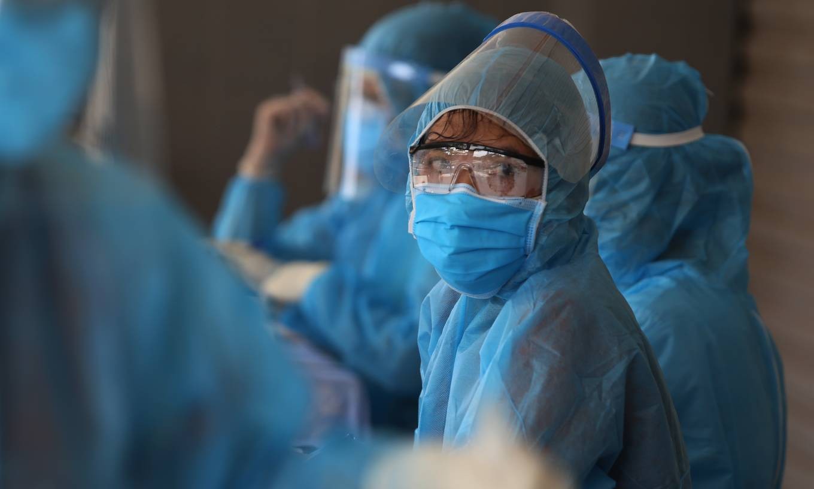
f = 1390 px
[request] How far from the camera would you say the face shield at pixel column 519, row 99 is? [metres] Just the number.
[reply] 1.47
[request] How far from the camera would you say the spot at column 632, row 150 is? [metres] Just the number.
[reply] 1.74
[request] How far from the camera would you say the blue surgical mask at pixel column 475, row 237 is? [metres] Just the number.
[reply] 1.51
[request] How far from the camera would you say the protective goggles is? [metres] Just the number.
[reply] 1.51
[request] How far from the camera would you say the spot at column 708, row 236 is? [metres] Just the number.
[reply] 1.79
